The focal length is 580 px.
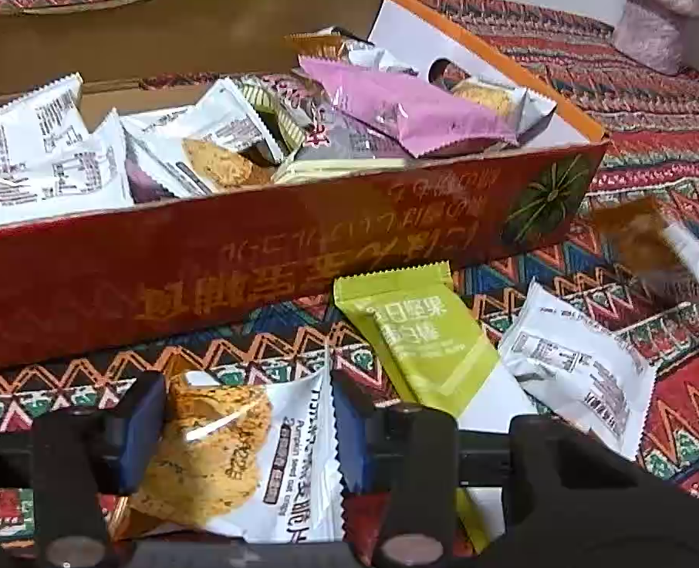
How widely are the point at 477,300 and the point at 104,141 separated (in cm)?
18.1

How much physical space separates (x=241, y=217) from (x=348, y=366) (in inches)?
3.02

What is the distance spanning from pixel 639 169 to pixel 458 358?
30.6 centimetres

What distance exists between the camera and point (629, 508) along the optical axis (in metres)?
0.068

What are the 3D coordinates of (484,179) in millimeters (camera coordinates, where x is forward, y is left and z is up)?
(236, -57, 43)

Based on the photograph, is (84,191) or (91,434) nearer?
(91,434)

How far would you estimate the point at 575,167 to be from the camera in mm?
268

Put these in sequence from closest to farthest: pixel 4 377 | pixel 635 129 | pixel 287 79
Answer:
pixel 4 377, pixel 287 79, pixel 635 129

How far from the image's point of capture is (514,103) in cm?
29.3

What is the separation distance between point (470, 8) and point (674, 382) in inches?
22.20

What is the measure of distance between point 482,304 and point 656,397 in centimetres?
10.0

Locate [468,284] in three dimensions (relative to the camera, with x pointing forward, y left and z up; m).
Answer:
(0.278, -0.058, -0.001)

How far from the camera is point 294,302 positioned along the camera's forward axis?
0.808ft

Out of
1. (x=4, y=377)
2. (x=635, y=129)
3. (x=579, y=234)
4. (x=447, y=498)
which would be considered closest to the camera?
(x=447, y=498)

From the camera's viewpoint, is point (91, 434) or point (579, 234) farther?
point (579, 234)

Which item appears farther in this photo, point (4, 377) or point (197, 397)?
point (4, 377)

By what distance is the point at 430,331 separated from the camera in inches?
8.85

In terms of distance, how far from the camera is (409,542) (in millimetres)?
66

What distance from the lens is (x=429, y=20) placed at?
0.372m

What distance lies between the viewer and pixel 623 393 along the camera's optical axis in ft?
0.719

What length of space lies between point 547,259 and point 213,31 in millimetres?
262

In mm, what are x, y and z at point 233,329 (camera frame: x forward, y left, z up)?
(229, 46, -18)

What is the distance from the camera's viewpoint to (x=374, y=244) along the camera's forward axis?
23.3cm
